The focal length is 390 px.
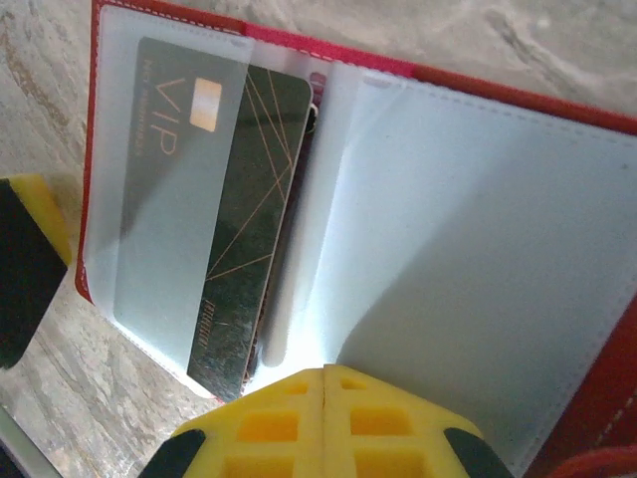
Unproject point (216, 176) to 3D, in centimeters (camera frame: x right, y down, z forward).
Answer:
(-2.6, -1.6, 9.9)

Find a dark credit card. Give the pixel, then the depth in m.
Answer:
(249,198), 0.094 m

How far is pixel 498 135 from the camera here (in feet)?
0.225

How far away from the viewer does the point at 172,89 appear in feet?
0.341

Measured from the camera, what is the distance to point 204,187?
0.102 meters

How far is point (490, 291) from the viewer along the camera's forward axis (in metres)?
0.074

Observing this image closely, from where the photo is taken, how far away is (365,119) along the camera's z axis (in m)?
0.080

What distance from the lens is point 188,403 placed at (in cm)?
13.5

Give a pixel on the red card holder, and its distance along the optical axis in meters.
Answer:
(601,408), 0.069 meters

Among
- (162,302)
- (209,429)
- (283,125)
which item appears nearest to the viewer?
(209,429)

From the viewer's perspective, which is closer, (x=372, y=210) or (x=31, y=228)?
(x=372, y=210)

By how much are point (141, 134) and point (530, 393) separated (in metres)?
0.118

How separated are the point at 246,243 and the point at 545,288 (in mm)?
66

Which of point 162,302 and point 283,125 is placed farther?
point 162,302

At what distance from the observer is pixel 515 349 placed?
0.074m

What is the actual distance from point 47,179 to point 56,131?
0.073 ft

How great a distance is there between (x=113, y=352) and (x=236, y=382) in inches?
3.06

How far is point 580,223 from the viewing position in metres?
0.065

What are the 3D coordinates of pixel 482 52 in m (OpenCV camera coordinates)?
(0.029, -0.034, 0.069)
